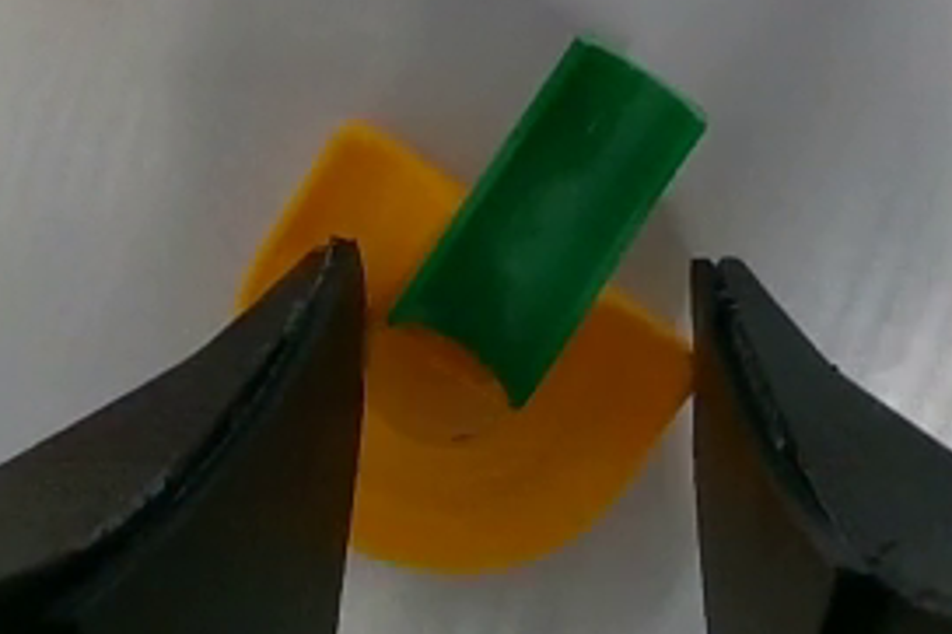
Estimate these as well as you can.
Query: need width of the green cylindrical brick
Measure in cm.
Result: 1.6 centimeters.
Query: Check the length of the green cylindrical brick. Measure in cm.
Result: 3.1 centimeters.
